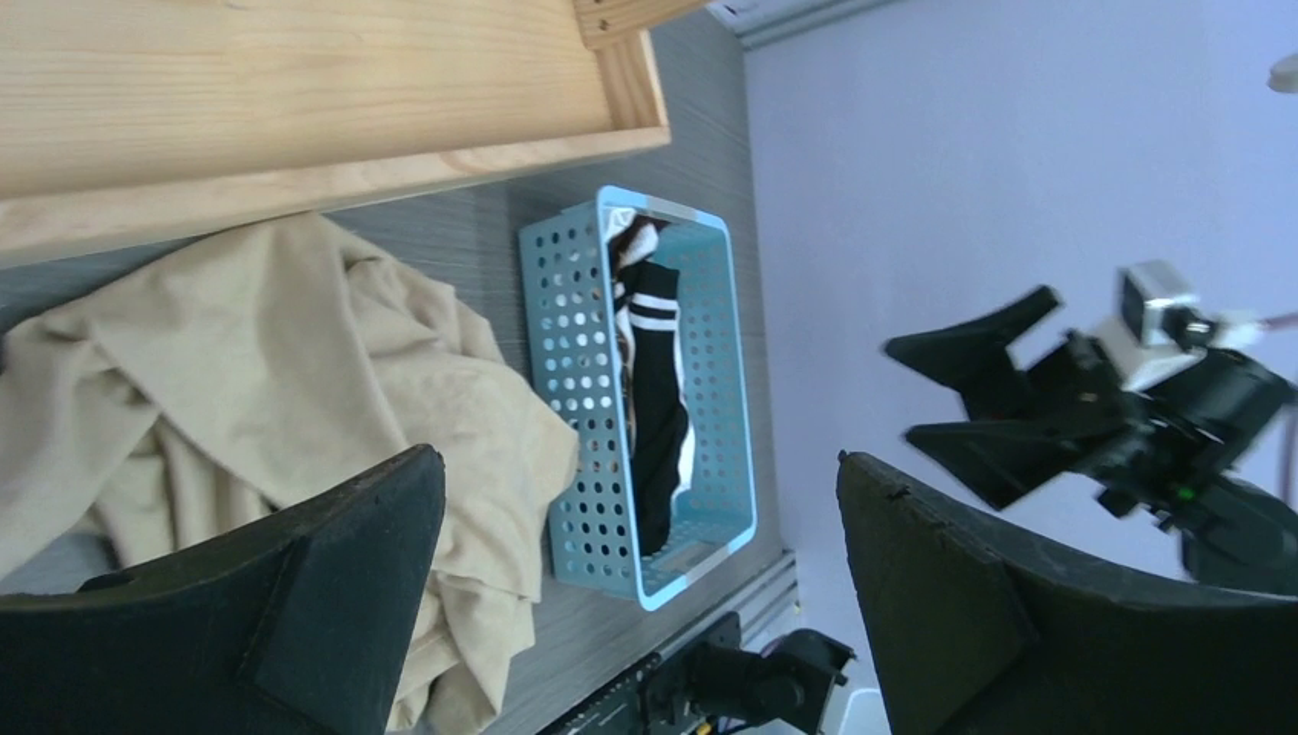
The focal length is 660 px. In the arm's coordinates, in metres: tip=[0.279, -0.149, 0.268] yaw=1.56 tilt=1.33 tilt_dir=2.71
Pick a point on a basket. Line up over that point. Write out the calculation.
Basket: pixel (565, 241)
Going straight down, the gripper lands at: (151, 480)
Gap right in the picture ≈ 0.207 m
Gap up in the picture ≈ 0.171 m
Picture right, in the arm's axes = (cos(yaw), sin(yaw)) = (cos(1.56), sin(1.56)) = (0.011, 1.000)
Picture up, in the arm's axes = (-sin(yaw), cos(yaw)) = (-1.000, 0.011)
Move = gap right · picture right + gap up · picture up = 0.207 · (0.011, 1.000) + 0.171 · (-1.000, 0.011) = (-0.169, 0.209) m
Goal = tip + move = (0.279, -0.149) + (-0.169, 0.209) = (0.110, 0.060) m
Distance to move = √((-0.169)² + 0.209²) = 0.269 m
Lined up to begin with (within 0.02 m)? 0.269 ≥ 0.02, so no
